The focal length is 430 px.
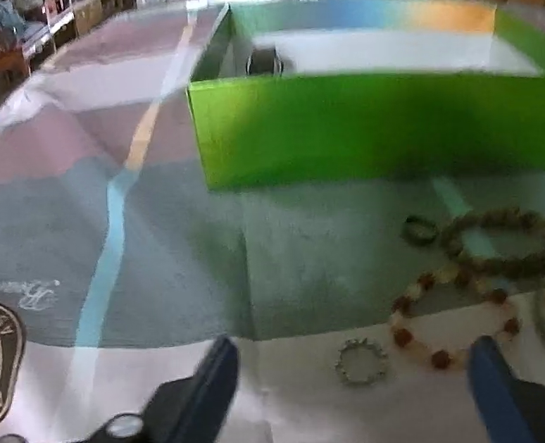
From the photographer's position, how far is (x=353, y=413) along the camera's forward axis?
155mm

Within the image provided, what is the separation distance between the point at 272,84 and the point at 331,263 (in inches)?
3.86

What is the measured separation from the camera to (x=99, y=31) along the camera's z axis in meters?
0.653

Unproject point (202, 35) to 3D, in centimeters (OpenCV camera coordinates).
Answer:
(-10.2, -24.9, 54.5)

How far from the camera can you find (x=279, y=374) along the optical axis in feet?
0.567

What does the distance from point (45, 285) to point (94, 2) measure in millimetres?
4278

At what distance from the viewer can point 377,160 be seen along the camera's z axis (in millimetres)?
255

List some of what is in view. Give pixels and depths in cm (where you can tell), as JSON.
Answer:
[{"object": "brown bead bracelet", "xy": [505, 242]}, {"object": "small dark ring", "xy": [419, 229]}, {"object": "open green box", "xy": [400, 135], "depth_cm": 24.3}, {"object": "small silver ring", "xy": [362, 362]}]

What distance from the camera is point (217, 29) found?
31.6cm

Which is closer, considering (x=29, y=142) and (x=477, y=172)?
(x=477, y=172)

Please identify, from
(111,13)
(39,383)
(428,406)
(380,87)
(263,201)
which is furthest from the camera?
(111,13)

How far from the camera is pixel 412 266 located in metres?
0.209

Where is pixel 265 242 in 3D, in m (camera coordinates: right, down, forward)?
(-0.004, 0.011, 0.233)

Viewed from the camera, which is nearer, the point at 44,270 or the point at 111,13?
the point at 44,270

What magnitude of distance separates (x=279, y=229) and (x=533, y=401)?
17.6cm

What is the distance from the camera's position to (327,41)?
0.393 meters

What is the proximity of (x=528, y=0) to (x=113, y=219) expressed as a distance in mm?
2430

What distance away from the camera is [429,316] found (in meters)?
0.185
